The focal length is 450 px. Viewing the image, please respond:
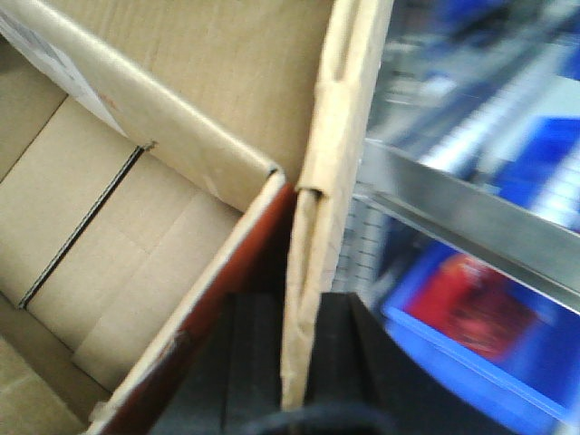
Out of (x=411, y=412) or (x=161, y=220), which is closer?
(x=411, y=412)

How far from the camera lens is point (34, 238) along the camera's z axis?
0.306 metres

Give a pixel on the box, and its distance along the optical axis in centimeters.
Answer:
(181, 72), 29.8 centimeters

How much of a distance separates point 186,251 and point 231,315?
0.656 feet

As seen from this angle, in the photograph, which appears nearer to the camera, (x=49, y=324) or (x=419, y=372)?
(x=419, y=372)

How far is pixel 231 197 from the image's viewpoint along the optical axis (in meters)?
0.247

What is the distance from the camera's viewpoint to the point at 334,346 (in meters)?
0.088

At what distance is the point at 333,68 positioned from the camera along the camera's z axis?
10.3 cm

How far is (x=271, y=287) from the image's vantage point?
0.447ft

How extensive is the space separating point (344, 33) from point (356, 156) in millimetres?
48

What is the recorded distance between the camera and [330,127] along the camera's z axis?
0.317ft

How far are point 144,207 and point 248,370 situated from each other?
0.240 metres

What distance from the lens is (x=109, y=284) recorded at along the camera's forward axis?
291 millimetres

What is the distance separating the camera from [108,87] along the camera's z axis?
16.6cm

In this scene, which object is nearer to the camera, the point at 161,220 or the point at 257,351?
the point at 257,351

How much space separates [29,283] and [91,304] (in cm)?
4.7

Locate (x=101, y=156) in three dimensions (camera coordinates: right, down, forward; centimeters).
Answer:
(-13.2, -3.3, 31.7)

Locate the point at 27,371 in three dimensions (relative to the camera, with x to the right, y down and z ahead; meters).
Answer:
(-0.131, 0.084, 0.228)
